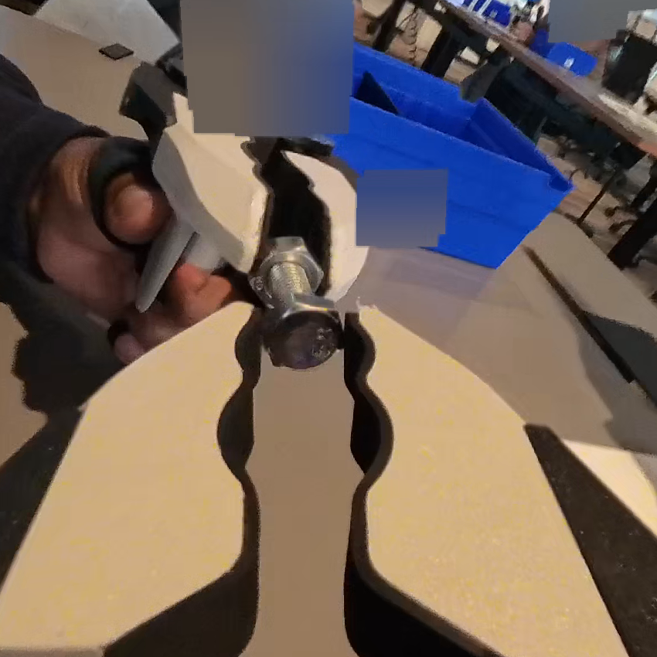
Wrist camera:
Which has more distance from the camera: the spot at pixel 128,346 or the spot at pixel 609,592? the spot at pixel 128,346
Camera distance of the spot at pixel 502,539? 8 centimeters
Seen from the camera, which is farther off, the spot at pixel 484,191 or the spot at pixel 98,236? the spot at pixel 484,191
